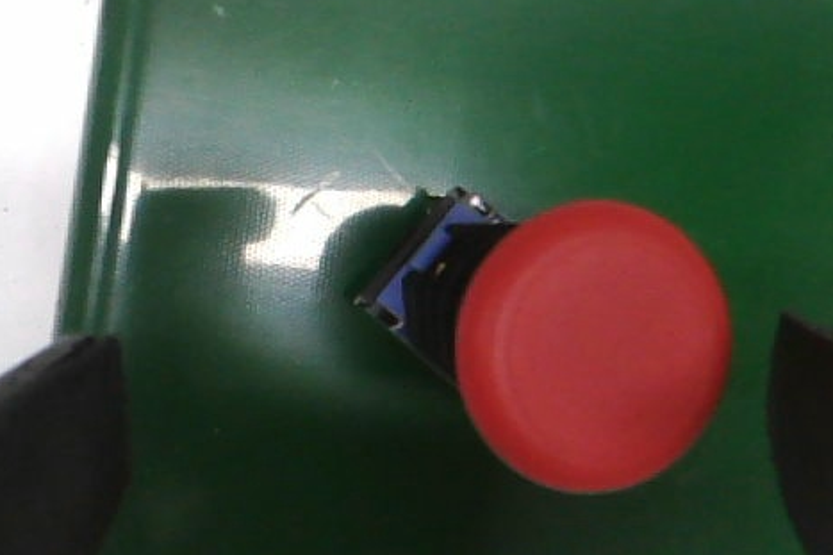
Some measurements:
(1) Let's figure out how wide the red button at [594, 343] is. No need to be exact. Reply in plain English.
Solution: To grasp the red button at [594, 343], the gripper must open about 4 centimetres.
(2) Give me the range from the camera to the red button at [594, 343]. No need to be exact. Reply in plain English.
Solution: Measured from the camera, the red button at [594, 343] is 11 centimetres away.
